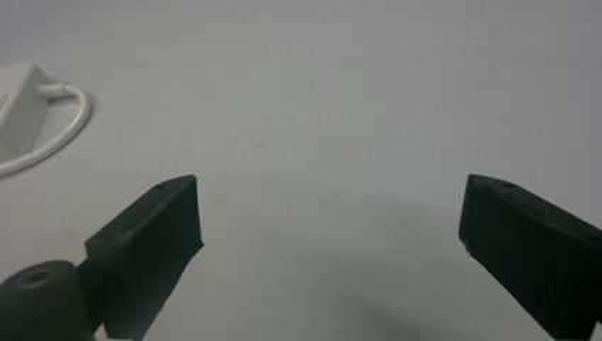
1. How far from the camera would you say the spot at x=511, y=280 is, in cm?
7.3 centimeters
2. How far apart are the spot at x=591, y=222 and the spot at x=269, y=17 in real space, point to point, in cm?
26.0 centimeters
3. I need to know which of the spot at x=328, y=41 and the spot at x=426, y=317 is farther from the camera.
The spot at x=328, y=41
4. Depth comparison between the spot at x=301, y=63 and the spot at x=560, y=100: which is farther?
The spot at x=301, y=63
5. Compute the depth of the spot at x=269, y=17 in camera coordinates. (Unit: cm)
27.1 centimeters
6. Give the depth of the spot at x=591, y=222 relative to the camera. (Unit: cm)
12.8 centimeters
7. distance from the spot at x=301, y=63 to the spot at x=426, y=317, in cm?
17.7 centimeters
8. Using depth, how far is the spot at x=560, y=100 from the spot at x=328, y=41, in cm?
15.2 centimeters
